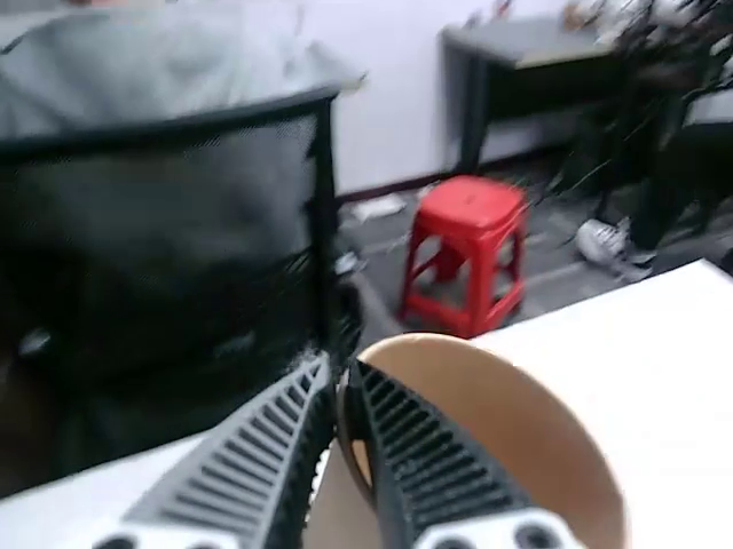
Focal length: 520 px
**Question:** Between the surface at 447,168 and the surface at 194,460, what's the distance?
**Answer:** About 240.4 centimetres.

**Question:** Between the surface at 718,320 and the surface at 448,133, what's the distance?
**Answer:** About 182.8 centimetres.

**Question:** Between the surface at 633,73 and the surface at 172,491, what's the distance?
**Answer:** About 206.5 centimetres.

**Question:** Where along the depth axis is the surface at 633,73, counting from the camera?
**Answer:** About 176.7 centimetres.

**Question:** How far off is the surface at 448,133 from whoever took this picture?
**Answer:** About 229.9 centimetres.

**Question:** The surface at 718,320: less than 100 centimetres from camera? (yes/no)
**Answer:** Yes.

